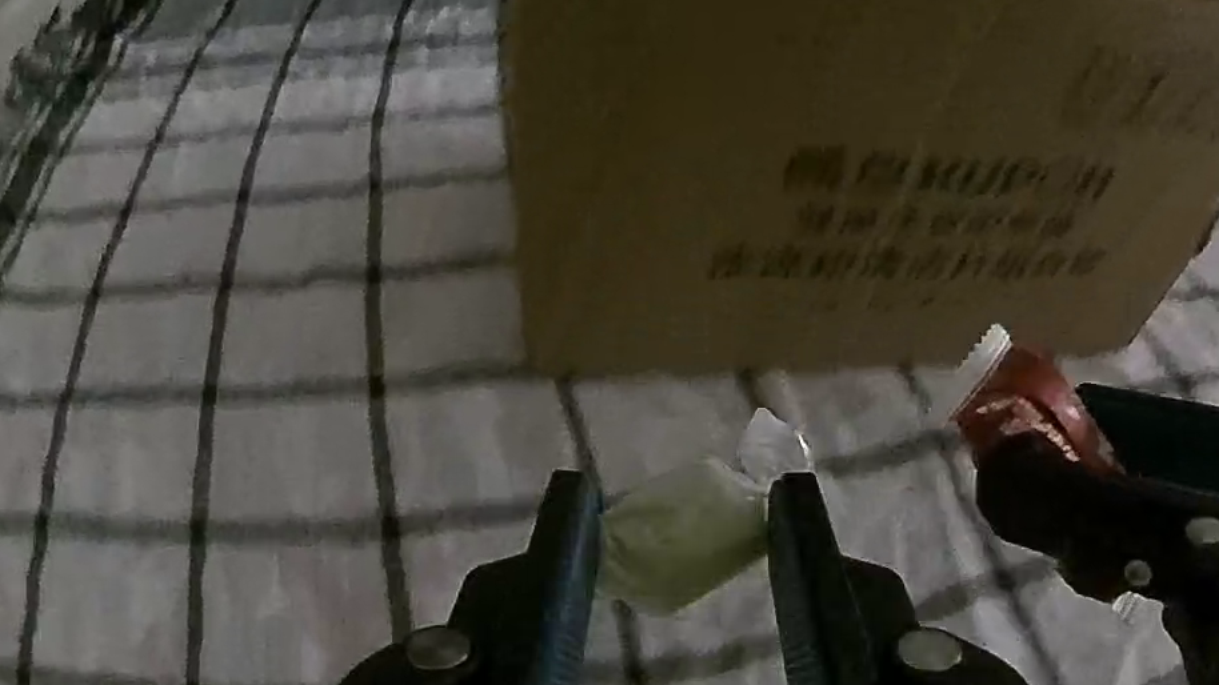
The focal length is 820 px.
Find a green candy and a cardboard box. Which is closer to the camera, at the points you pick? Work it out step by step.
Green candy: at (676, 552), depth ≈ 12.2 cm
Cardboard box: at (864, 129), depth ≈ 19.7 cm
Compare the depths: 12.2 < 19.7
Answer: green candy
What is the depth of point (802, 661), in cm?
8.9
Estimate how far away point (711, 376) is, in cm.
26.6
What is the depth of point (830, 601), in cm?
9.0
